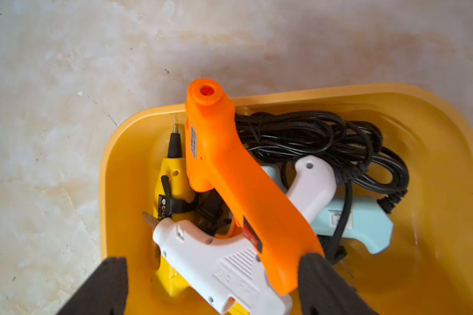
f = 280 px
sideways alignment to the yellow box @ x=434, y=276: 0.157 m to the right.
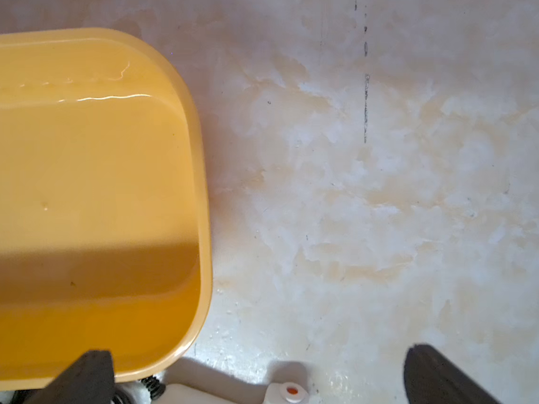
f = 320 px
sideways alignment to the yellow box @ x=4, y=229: 0.176 m to the left.
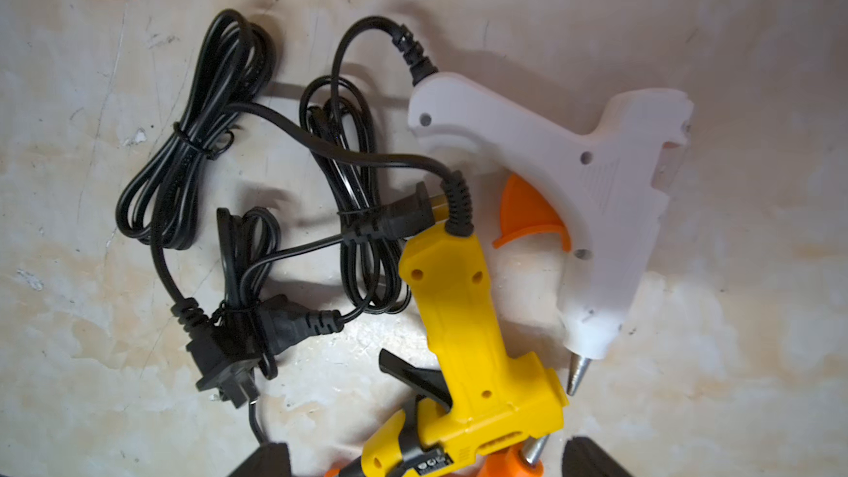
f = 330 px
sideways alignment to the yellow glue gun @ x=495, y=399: 0.033 m to the right.
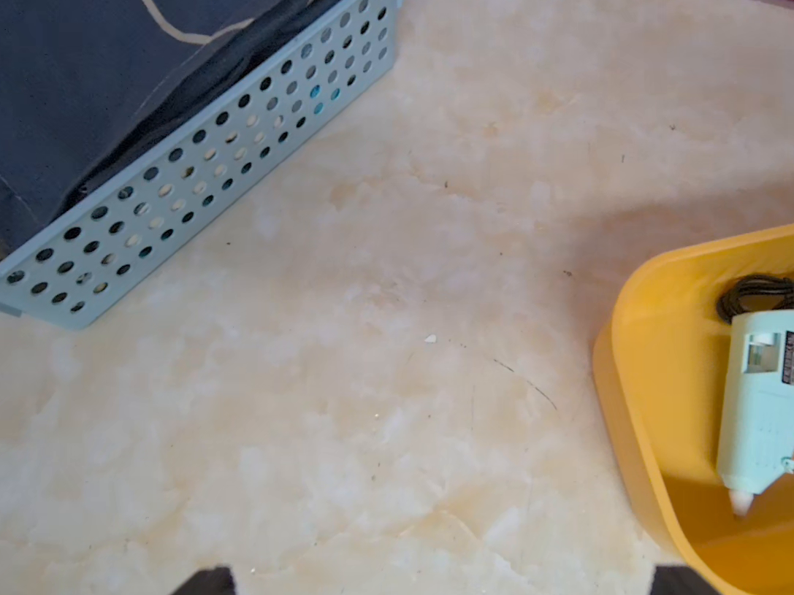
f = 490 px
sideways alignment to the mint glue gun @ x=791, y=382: 0.195 m to the right.
